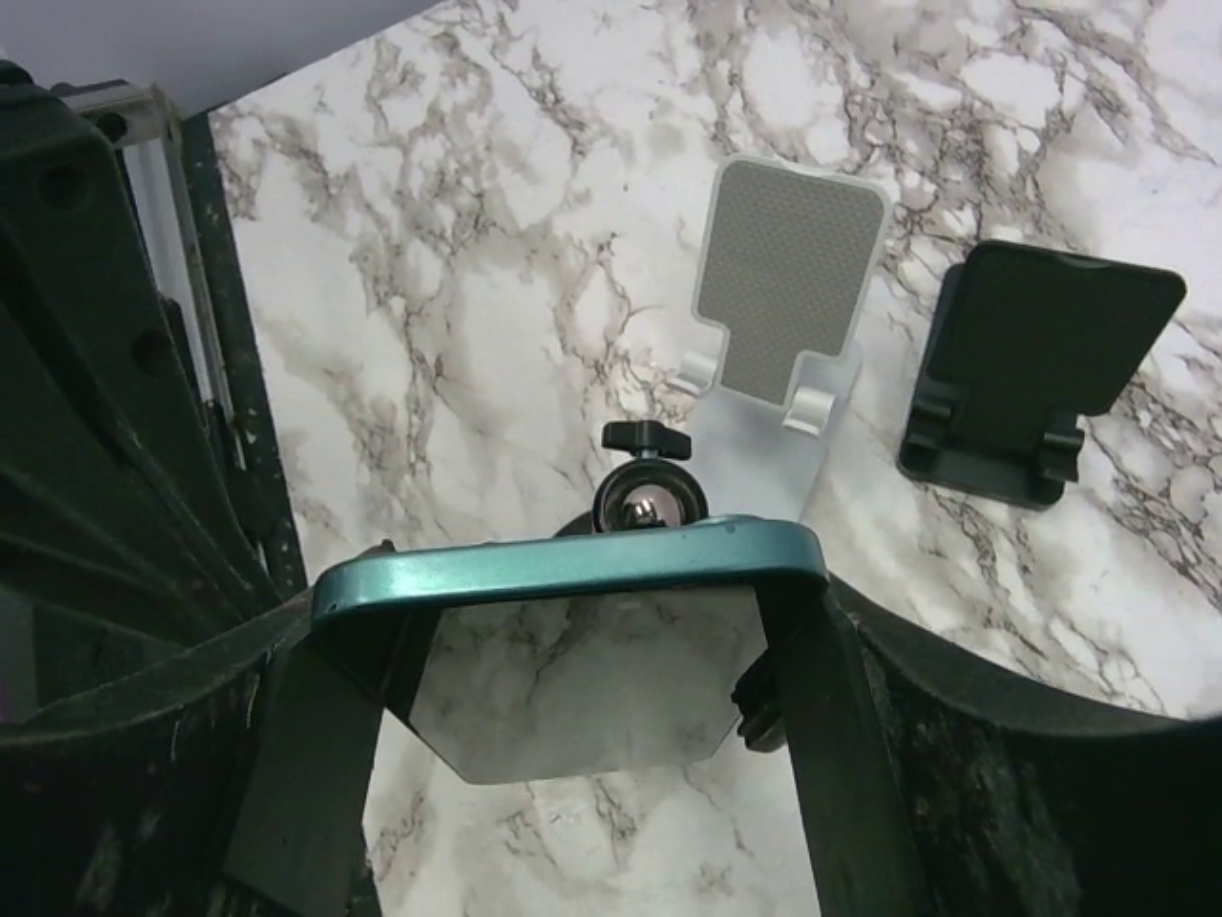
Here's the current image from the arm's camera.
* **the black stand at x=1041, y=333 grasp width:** 7.1 centimeters
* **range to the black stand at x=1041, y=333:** 27.3 centimeters
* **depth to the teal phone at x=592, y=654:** 12.5 centimeters
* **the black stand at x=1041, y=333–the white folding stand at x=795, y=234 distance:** 9.8 centimeters
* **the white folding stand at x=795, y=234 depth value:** 27.3 centimeters
